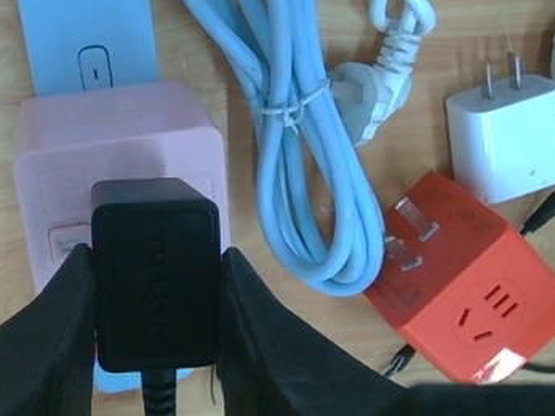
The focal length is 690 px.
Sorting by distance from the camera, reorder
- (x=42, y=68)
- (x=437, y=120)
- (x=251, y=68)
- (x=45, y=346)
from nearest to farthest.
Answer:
(x=45, y=346), (x=42, y=68), (x=251, y=68), (x=437, y=120)

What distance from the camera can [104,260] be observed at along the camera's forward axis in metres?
0.13

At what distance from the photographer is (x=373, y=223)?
0.895 ft

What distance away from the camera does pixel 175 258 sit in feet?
0.43

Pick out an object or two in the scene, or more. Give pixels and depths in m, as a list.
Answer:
- black plug [155, 290]: 0.133 m
- pink cube socket [117, 143]: 0.183 m
- light-blue power strip [83, 36]: 0.224 m

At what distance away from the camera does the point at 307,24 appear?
247mm

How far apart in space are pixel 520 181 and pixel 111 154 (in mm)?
189

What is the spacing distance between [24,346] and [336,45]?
0.724ft

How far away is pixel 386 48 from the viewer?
27.8 centimetres

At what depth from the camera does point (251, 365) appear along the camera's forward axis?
0.09 meters

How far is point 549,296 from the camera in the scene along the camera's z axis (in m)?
0.29

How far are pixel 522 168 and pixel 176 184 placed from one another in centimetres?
19.4

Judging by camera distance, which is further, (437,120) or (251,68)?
(437,120)

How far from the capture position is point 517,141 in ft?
0.97

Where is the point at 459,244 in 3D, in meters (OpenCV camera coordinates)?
(0.069, 0.014, 0.283)

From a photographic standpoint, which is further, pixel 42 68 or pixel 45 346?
pixel 42 68

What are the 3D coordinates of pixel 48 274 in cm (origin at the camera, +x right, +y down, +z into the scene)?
(-6.5, 1.9, 19.0)

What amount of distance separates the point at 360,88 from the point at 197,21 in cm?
6.9
